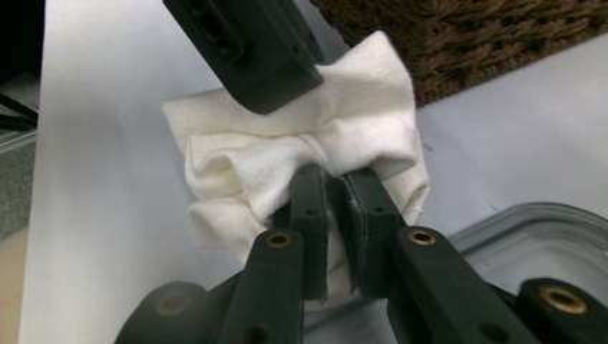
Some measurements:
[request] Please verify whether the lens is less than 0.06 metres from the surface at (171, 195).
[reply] nope
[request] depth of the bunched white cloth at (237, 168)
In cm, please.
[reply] 8.5 centimetres
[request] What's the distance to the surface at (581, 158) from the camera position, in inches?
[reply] 5.0 inches
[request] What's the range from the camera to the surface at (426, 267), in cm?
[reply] 5.7 centimetres
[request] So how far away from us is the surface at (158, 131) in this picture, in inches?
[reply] 6.2 inches
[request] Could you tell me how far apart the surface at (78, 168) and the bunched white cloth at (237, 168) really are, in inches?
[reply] 4.4 inches
